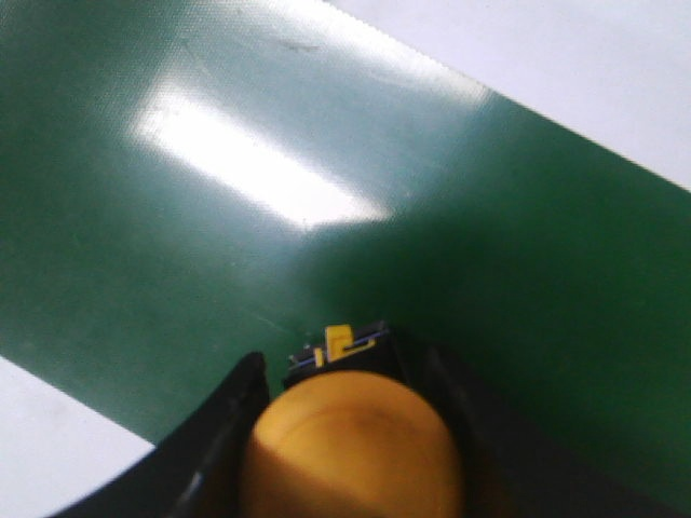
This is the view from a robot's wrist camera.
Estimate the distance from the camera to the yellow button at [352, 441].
85 mm
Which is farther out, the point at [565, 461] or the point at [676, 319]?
The point at [676, 319]
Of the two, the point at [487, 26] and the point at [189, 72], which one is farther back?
The point at [487, 26]
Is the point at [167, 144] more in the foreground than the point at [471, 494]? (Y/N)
N
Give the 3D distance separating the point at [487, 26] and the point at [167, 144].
150 mm
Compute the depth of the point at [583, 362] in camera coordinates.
161 mm
